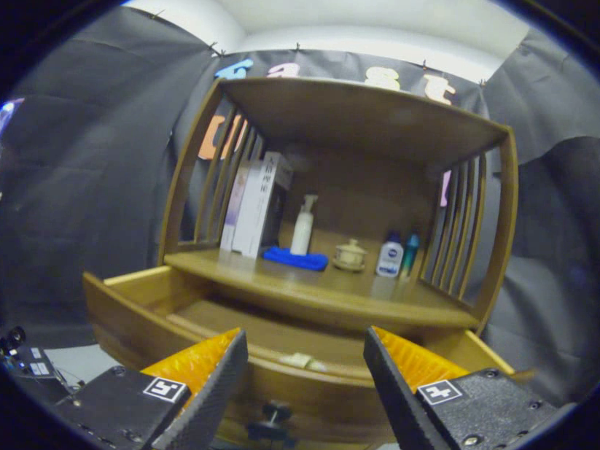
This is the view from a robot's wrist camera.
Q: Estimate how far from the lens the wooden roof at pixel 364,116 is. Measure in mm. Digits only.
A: 431
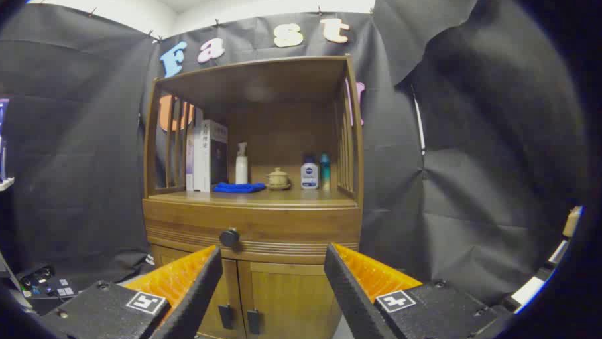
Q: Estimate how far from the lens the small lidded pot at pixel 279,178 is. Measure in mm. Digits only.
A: 733
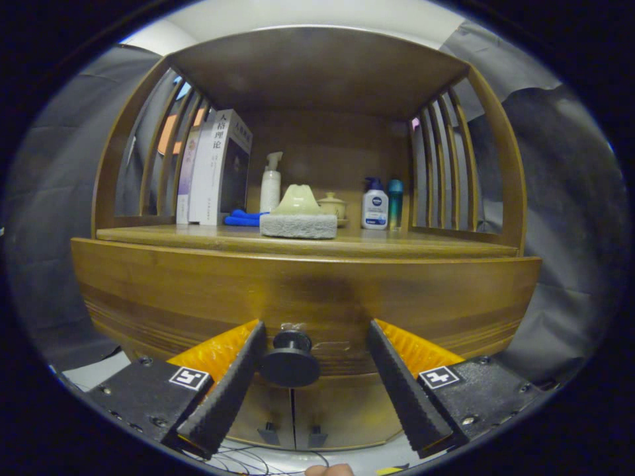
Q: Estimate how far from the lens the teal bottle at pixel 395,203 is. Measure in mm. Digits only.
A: 507
